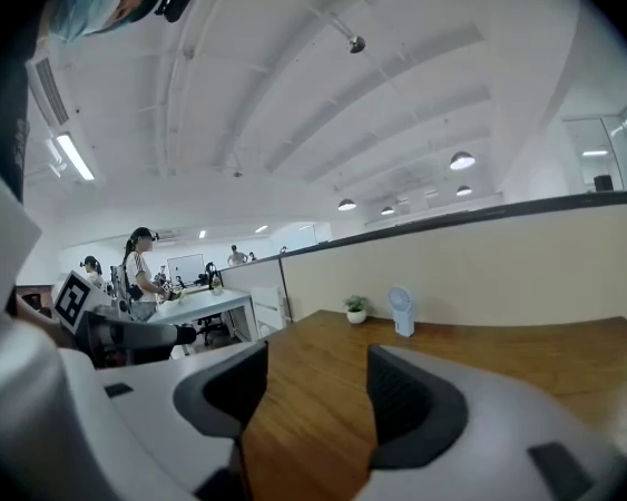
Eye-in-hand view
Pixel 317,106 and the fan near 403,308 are 3.8 m apart.
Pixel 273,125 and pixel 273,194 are 1.9 m apart.
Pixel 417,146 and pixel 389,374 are 5.2 m apart.
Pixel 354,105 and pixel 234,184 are 3.3 m apart.
